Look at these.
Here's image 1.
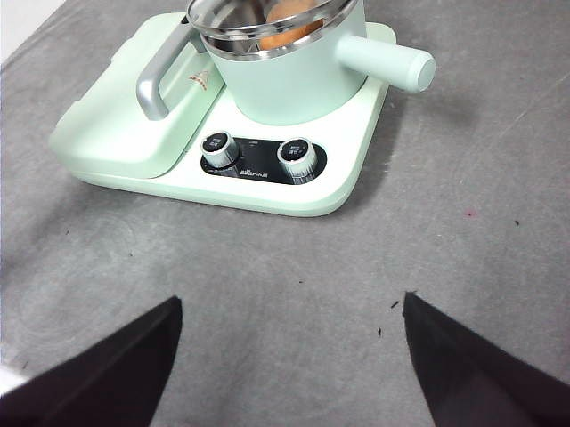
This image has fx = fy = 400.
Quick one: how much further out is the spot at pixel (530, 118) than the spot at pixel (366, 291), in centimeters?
5.3

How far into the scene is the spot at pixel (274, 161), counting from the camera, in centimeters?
38.0

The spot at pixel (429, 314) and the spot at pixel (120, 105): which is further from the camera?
spot at pixel (120, 105)

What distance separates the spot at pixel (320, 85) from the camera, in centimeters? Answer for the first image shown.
36.8

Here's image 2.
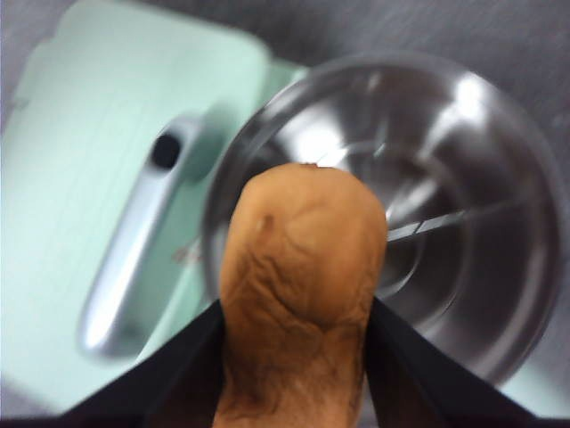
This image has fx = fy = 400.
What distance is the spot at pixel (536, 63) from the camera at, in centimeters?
30.1

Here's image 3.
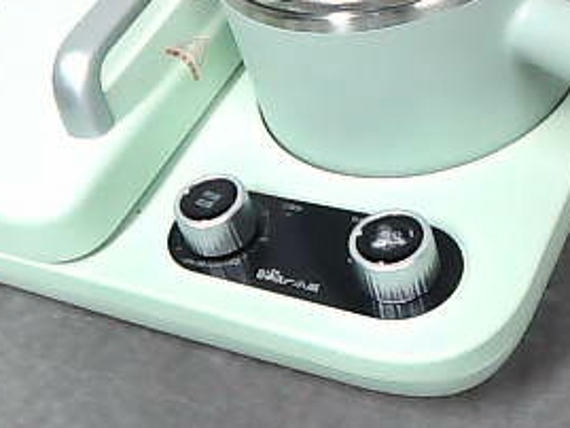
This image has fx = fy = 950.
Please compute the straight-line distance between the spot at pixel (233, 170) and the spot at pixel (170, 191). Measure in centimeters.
3.2

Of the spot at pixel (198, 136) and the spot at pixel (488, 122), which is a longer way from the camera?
spot at pixel (198, 136)

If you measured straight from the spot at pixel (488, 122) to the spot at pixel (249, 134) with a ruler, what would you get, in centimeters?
11.9

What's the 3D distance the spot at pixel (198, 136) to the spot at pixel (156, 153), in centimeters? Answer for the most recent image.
2.9

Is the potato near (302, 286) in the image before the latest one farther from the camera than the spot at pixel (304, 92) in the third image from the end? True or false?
False

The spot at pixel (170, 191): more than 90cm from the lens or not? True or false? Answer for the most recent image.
False

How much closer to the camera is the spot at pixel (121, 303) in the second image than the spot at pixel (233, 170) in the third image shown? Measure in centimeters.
24.1

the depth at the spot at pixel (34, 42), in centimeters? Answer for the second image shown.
37.0

